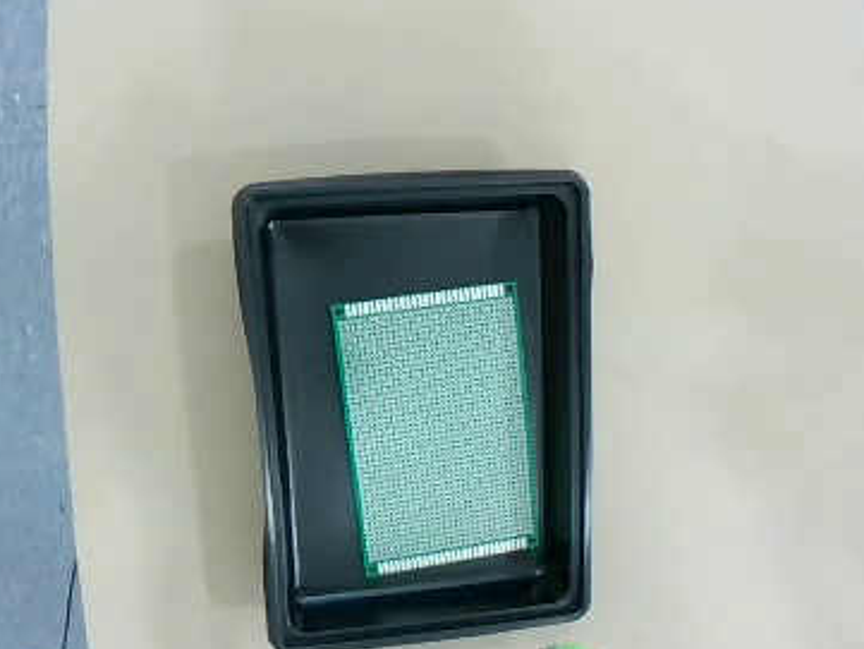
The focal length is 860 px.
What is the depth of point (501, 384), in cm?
36.0
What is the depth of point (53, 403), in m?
1.210
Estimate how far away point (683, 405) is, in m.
0.376
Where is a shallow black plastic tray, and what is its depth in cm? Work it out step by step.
Pixel: (324, 243)
Edges: (408, 176), (435, 637)
Apparent span = sqrt((435 - 408)^2 + (637 - 176)^2) = 462 px
Physical span: about 18.8 cm
Depth = focal length * physical span / apparent span = 860 * 18.8 / 462 = 35.0 cm
